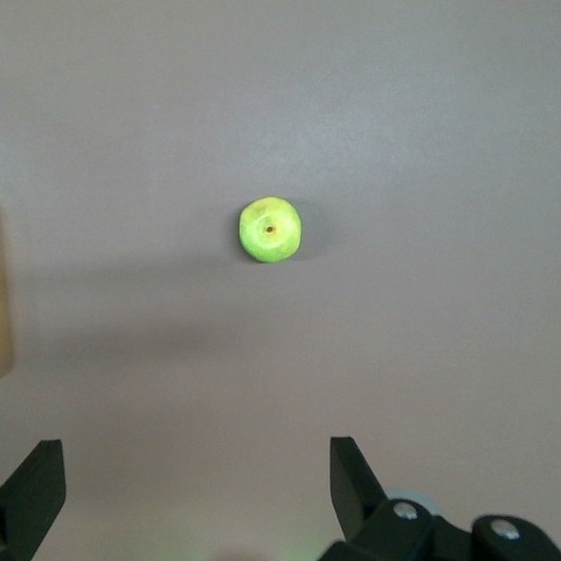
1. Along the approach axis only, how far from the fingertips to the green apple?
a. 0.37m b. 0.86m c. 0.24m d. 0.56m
a
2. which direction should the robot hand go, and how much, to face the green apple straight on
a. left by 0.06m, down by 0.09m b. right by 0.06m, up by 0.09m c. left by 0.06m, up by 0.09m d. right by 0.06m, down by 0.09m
b
